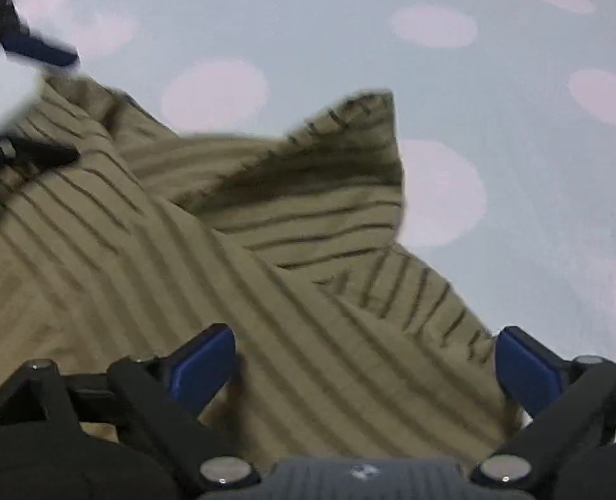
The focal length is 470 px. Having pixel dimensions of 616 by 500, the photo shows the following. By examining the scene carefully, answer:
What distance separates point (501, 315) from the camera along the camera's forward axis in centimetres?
18.6

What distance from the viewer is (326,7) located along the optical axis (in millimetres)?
344

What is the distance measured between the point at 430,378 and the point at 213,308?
76 mm

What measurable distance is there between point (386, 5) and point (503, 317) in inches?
11.04

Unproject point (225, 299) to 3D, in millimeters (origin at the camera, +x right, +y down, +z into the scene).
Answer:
(-29, 17, 163)

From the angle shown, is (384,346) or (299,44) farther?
(299,44)

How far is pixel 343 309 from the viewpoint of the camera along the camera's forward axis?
15.3 centimetres

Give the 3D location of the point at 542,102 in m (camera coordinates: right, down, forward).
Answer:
(0.150, -0.095, 0.267)

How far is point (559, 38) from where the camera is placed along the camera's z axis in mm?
318

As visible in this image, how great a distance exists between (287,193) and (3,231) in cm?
15.0

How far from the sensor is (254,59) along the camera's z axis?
303 mm

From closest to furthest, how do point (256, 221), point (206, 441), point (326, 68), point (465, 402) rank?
point (206, 441) < point (465, 402) < point (256, 221) < point (326, 68)

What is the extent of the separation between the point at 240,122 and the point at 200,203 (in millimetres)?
94

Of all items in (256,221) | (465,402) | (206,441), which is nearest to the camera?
(206,441)

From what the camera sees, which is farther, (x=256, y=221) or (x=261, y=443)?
(x=256, y=221)

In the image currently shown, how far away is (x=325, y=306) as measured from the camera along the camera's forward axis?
0.508 feet

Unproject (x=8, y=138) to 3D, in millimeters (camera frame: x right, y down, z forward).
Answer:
(-168, -57, 218)

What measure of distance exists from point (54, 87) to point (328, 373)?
261mm

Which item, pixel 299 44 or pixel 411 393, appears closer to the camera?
pixel 411 393

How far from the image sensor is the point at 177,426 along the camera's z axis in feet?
0.232

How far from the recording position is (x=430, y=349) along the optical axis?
14.5 cm

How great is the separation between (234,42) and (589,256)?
0.897ft

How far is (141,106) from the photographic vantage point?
281 millimetres
